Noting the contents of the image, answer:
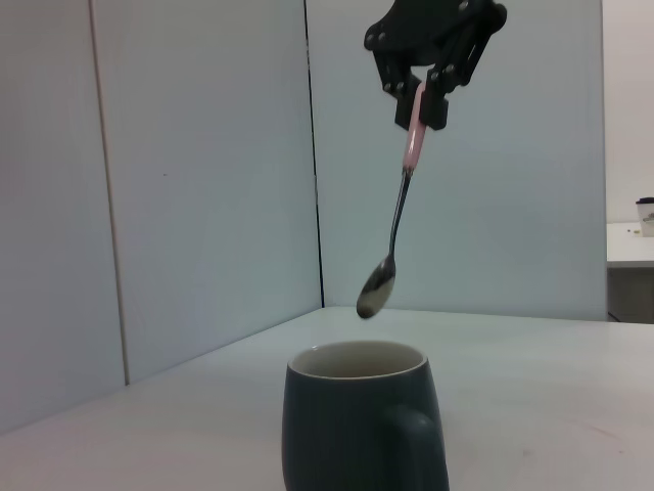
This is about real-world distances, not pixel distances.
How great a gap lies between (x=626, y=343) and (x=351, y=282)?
397mm

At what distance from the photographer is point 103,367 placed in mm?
605

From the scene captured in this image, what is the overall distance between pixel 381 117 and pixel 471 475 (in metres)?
0.588

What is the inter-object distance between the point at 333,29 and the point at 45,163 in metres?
0.497

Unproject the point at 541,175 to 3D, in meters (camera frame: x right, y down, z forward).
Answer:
(0.275, -0.091, 0.779)

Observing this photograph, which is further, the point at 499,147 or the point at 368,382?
the point at 499,147

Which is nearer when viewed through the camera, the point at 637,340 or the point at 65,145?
the point at 65,145

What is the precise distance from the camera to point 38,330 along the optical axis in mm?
547

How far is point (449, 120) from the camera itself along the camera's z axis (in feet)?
2.723

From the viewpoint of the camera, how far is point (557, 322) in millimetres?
766

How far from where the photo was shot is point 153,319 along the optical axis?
66.1 cm

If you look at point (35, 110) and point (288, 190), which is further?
point (288, 190)

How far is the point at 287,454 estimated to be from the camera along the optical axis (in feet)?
1.076

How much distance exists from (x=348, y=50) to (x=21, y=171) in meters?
0.512

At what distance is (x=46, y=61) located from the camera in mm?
554

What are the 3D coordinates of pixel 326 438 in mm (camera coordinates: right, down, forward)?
(3, 92, 302)

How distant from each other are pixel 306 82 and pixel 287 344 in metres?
0.402

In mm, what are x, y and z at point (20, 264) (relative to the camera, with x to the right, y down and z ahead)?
(-253, 14, 533)

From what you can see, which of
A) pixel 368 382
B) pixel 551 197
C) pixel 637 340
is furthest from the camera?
pixel 551 197

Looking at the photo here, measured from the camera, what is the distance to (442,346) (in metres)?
0.691

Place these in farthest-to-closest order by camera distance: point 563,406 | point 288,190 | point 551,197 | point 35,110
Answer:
point 288,190 > point 551,197 > point 35,110 > point 563,406

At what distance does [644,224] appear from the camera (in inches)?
80.83

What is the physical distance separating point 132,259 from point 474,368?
358 mm
